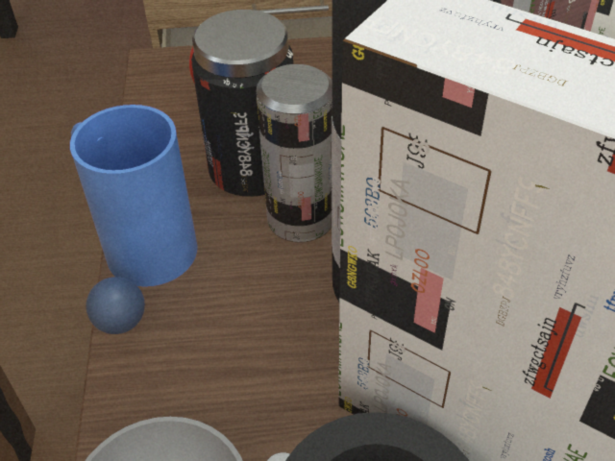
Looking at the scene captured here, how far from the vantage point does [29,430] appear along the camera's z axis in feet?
4.282

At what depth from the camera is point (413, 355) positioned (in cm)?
42.2

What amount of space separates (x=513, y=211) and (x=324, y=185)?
26.9 cm

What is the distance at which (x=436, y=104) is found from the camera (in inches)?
11.87

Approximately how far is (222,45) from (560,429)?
1.122 ft

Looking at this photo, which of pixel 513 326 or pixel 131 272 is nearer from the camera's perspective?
pixel 513 326

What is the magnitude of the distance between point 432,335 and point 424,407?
0.069 meters

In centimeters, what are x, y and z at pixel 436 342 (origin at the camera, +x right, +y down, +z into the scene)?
(6.6, 5.7, 40.2)

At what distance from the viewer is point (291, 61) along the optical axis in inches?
22.80

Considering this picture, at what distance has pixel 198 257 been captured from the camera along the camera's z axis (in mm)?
603

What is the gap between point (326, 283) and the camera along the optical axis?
583 millimetres

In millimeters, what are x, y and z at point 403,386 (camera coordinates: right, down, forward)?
(55, 89, 449)

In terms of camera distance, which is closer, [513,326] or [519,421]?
[513,326]

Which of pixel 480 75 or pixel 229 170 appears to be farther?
pixel 229 170

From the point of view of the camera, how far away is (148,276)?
0.576m

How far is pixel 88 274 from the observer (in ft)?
5.152

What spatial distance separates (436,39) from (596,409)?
0.186 m
